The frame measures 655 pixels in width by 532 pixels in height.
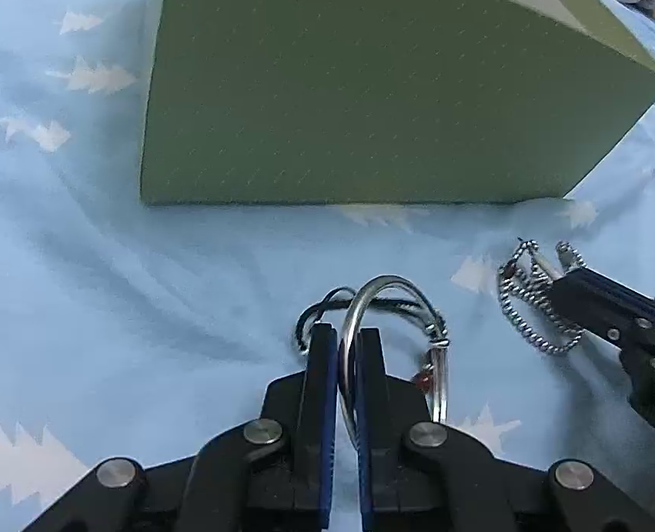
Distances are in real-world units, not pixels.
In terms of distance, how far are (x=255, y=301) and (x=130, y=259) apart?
48 millimetres

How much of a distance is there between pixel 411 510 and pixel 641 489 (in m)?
0.181

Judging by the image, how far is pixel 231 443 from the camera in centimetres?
7.6

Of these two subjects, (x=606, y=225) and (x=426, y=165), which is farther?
(x=606, y=225)

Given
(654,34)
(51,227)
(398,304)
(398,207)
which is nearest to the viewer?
(51,227)

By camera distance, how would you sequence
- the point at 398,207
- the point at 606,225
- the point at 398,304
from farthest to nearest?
the point at 606,225
the point at 398,207
the point at 398,304

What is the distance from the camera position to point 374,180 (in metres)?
0.198

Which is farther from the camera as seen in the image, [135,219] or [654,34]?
[654,34]

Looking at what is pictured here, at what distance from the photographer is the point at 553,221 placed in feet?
0.801

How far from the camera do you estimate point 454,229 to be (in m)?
0.220

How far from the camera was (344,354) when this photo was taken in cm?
11.4

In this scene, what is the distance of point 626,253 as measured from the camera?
261mm

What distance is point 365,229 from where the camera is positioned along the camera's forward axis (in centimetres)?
20.2

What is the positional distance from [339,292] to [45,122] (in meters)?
0.151

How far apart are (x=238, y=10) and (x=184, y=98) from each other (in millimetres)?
34

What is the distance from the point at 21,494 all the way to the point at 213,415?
0.226 ft

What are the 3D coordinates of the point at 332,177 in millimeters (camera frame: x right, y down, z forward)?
(2, -36, 190)

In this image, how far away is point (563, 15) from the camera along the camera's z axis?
0.241 metres

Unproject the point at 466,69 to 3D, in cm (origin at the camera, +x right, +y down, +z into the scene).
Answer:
(5.0, -7.0, 15.6)

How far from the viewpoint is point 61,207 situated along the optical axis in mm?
162

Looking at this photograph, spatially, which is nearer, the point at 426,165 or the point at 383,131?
the point at 383,131

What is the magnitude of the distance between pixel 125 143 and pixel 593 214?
264mm

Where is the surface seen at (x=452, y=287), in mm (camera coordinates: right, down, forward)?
(54, 10, 200)
